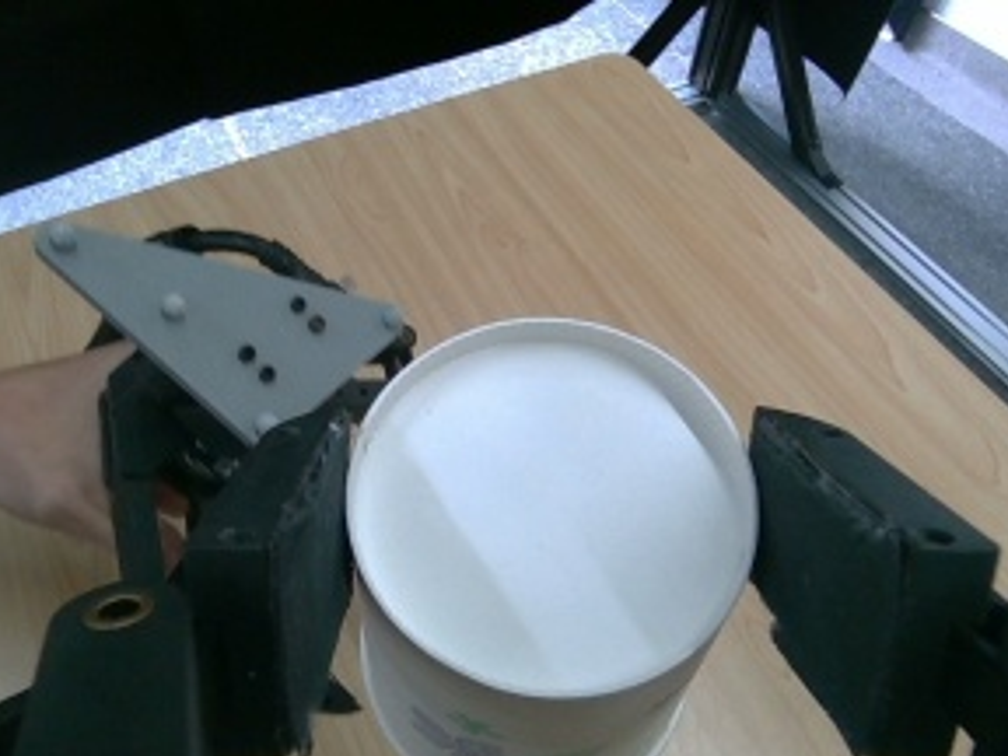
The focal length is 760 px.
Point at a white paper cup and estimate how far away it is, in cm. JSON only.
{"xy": [551, 488], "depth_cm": 9.2}
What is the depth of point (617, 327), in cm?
47.2
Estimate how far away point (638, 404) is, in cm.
9.9
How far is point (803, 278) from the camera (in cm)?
49.6
